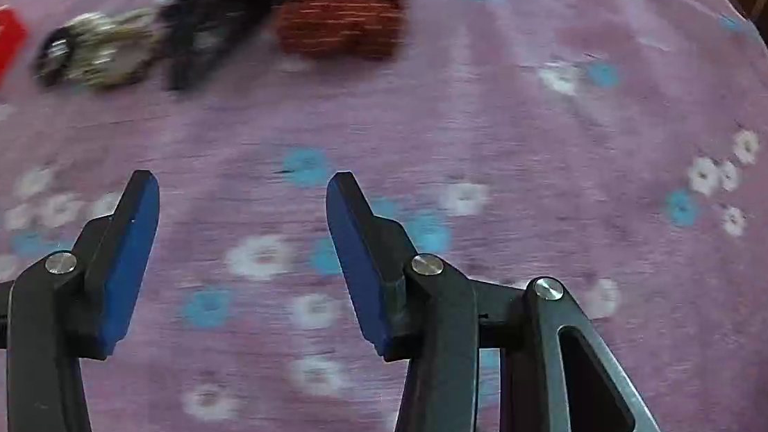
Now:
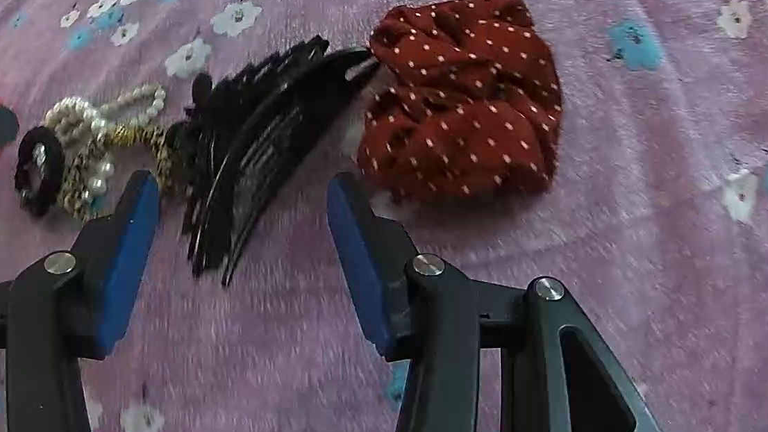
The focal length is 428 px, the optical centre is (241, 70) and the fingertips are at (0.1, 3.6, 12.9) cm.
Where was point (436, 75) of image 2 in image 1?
out of view
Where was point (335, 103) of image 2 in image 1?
[263, 8]
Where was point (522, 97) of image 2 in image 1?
out of view
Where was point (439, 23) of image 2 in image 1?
out of view
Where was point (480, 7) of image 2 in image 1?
out of view
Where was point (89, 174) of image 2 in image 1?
[97, 55]
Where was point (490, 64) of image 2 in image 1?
out of view
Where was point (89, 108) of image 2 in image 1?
[99, 19]
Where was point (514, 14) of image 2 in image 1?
out of view
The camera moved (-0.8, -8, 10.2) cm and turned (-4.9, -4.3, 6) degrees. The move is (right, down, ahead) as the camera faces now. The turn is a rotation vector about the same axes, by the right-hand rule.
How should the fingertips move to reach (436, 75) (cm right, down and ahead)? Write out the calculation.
Match in image 1: out of view, so can't triangulate
Depth ≈ 13.6 cm
Right of the camera ≈ 6.7 cm
Down from the camera ≈ 0.2 cm
Offset = (right, down, depth) − fingertips = (6.7, 0.2, 13.6) − (0.1, 3.6, 12.9) = (6.6, -3.4, 0.7) cm
Between the fingers? no
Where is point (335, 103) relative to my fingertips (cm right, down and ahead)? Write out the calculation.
Match in image 1: (263, 8)
Lens distortion: small
Without the rotation = (263, 8) rotated by (4.9, 4.3, -6) degrees = (287, -34)
Shift in y = -34 − 103 = -137 px
Pixels from centre = -34 − 70 = -104 px
Depth = (focal length × move down − pixels from centre × move ahead) / shift = (428 × (-8) − (-104) × 10.2) / (-137) = (-3424 − (-1060.8)) / (-137) = -2363.2 / (-137) = 17.2 cm
Right of the camera = (x − centre x) × depth / focal length = (335 − 241) × 17.2 / 428 = 3.8 cm
Down from the camera = (y − centre y) × depth / focal length = (103 − 70) × 17.2 / 428 = 1.3 cm
Offset = (right, down, depth) − fingertips = (3.8, 1.3, 17.2) − (0.1, 3.6, 12.9) = (3.7, -2.3, 4.3) cm
Between the fingers? no
